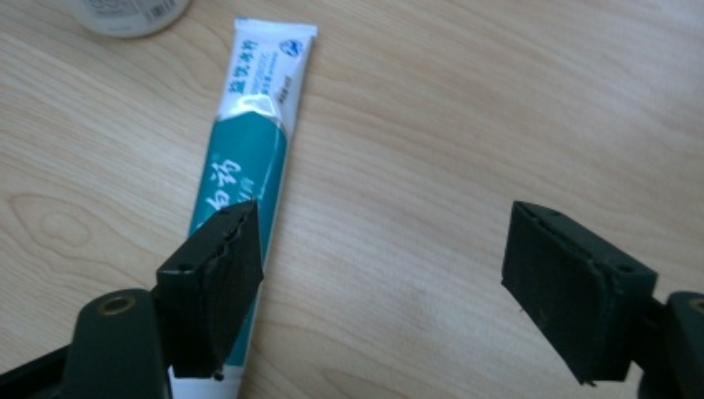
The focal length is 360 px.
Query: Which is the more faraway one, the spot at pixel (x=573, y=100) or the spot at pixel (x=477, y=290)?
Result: The spot at pixel (x=573, y=100).
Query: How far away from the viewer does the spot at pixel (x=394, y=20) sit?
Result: About 21.6 cm.
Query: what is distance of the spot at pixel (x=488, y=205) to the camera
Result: About 17.5 cm.
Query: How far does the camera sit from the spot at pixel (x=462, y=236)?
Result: About 16.9 cm.
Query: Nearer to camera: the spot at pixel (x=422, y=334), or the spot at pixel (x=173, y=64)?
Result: The spot at pixel (x=422, y=334).
